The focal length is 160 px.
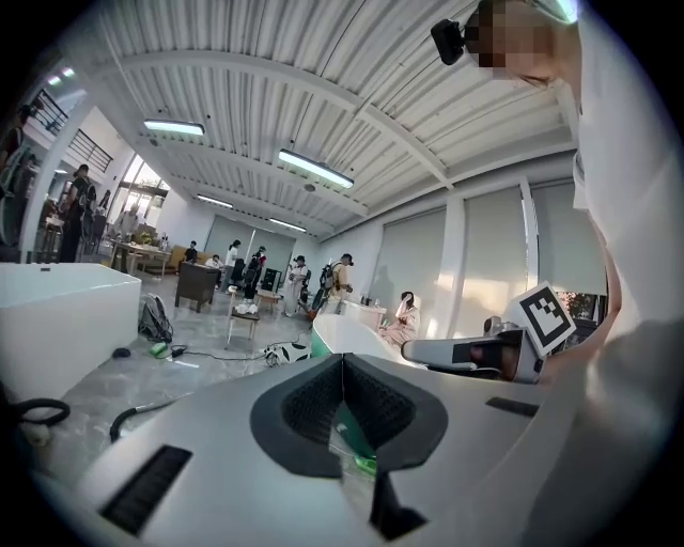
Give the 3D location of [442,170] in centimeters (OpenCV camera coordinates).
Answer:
(136.9, -143.1, 176.7)

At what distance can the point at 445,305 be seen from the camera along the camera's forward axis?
5.831 feet

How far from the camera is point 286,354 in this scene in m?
1.50

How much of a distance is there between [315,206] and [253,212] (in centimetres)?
210.7

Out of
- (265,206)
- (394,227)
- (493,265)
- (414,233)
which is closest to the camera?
(493,265)

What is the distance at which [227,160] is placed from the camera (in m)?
2.27

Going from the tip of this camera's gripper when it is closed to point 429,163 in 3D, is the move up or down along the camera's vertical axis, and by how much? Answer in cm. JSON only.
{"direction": "up", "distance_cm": 146.0}

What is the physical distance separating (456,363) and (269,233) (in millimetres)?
5649

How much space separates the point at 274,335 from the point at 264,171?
2.98 meters

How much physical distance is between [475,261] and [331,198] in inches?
110.83

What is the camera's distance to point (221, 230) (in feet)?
14.13

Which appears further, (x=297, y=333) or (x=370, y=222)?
(x=370, y=222)

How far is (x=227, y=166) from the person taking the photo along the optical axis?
2.69 metres

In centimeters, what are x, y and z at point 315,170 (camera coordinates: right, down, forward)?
(-40.1, -156.0, 214.0)

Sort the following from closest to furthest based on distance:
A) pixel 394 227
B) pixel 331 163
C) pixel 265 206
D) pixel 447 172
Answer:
pixel 447 172, pixel 331 163, pixel 394 227, pixel 265 206

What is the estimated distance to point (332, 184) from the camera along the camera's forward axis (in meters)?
2.98

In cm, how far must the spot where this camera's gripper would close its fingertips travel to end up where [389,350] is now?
148.2

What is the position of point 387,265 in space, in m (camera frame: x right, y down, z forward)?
(0.890, -0.187, 3.140)

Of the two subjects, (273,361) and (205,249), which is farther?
(205,249)

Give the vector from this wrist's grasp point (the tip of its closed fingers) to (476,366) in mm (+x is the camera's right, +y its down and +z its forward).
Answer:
(119, 35, 5)

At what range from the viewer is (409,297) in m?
2.15

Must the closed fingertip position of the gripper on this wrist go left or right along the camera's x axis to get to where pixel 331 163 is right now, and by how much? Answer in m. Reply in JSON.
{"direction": "left", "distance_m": 0.191}

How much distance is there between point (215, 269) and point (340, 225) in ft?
11.92

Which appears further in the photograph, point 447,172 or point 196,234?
point 196,234

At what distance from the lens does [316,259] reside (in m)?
5.72

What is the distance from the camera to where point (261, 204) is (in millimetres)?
4294

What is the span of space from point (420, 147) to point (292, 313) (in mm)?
4133
